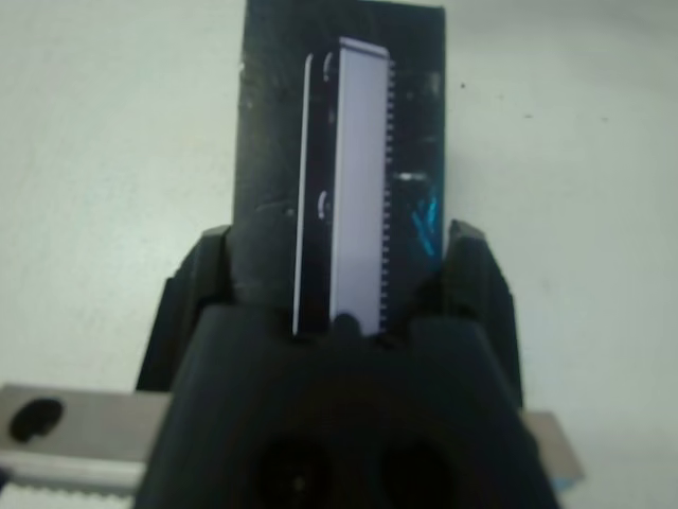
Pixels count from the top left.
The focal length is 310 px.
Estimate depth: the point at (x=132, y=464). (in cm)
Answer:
Its depth is about 4.5 centimetres.
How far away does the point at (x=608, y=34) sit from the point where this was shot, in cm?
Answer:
The camera is 15.5 centimetres from the point at (x=608, y=34).
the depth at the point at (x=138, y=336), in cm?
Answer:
11.8 centimetres or so.
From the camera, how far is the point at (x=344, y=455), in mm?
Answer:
It's roughly 41 millimetres from the lens.
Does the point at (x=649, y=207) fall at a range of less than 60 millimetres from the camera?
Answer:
No.
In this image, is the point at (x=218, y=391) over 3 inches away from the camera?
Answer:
No.
